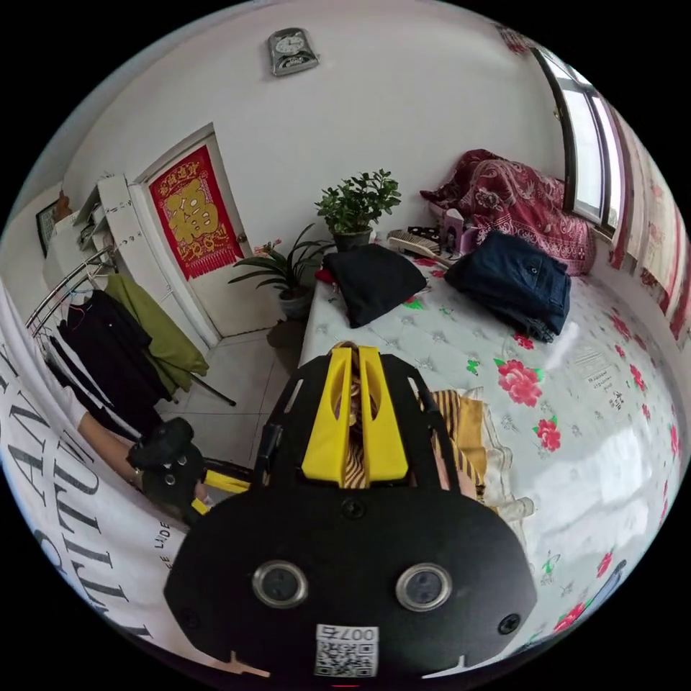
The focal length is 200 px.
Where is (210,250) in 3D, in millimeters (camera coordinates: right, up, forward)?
(-1122, 837, 1310)

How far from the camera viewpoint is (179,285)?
4.551ft

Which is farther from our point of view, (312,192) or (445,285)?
(312,192)

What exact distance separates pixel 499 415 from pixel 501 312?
39.3 cm

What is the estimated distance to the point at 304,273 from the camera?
1328mm

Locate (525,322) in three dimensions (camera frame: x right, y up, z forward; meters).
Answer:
(0.579, 0.099, 0.502)

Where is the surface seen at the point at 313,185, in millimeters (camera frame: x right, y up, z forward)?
(-208, 1021, 979)

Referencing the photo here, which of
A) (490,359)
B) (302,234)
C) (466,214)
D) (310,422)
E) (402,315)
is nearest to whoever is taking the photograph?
(310,422)

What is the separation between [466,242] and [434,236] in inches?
7.41

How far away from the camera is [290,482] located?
5.5cm

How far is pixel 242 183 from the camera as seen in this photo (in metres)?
0.939

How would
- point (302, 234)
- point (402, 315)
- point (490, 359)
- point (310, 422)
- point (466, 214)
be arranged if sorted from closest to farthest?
point (310, 422) < point (490, 359) < point (402, 315) < point (466, 214) < point (302, 234)

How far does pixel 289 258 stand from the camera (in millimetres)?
1183

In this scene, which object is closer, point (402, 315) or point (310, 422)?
point (310, 422)

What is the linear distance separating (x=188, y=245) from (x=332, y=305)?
1569mm

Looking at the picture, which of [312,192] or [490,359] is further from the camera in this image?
[312,192]

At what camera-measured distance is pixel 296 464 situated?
2.41 inches

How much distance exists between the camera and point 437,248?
2.953 ft

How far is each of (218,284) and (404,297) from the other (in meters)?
1.643

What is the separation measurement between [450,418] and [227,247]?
177.3 centimetres

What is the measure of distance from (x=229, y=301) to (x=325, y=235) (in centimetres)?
110.5

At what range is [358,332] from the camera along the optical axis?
0.625 m

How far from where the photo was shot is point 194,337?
5.517ft
